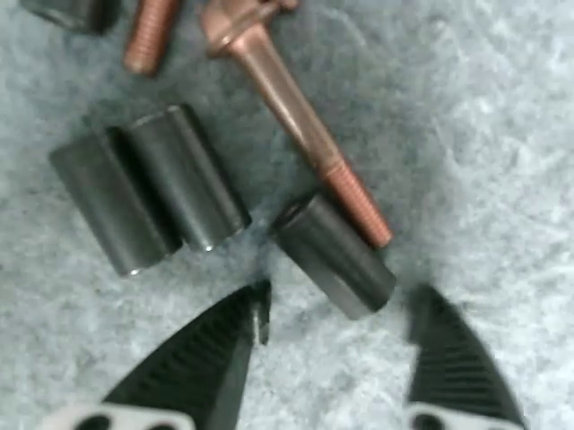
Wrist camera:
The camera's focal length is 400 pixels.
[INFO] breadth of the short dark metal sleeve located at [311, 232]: 0.7 in
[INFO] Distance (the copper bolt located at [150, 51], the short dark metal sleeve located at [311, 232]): 2.3 in
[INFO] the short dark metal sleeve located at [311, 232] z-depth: 4.0 in
